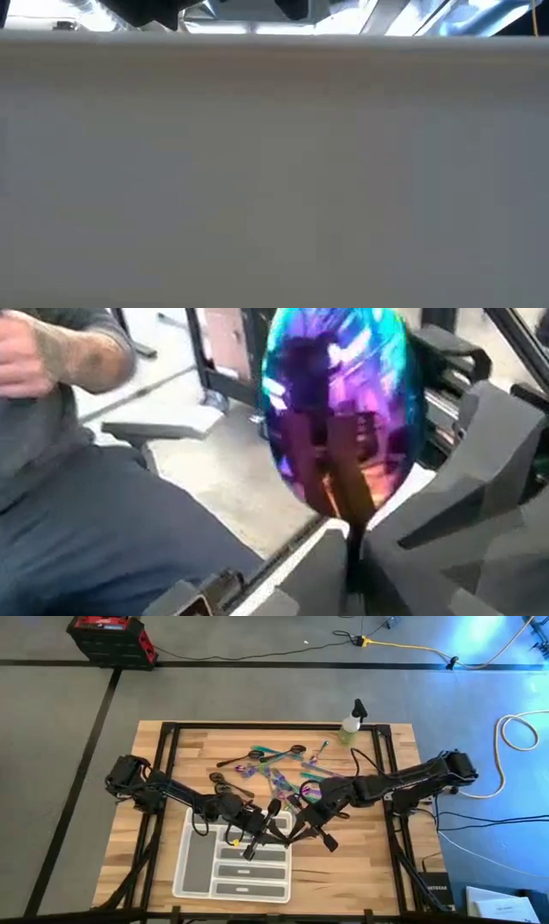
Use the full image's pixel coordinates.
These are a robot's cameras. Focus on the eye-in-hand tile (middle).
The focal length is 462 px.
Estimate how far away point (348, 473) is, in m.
0.10
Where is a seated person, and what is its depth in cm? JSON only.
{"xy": [19, 503], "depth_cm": 66.3}
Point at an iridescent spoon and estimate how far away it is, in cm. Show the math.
Pixel: (336, 389)
Endpoints: (266, 427), (422, 395)
Span in the image = sqrt((422 - 266)^2 + (427 - 395)^2) = 159 px
Real span ≈ 3.3 cm
Depth = focal length * real span / span in the image = 462 * 3.3 / 159 = 9.6 cm
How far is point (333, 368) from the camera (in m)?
0.09
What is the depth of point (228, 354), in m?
2.13
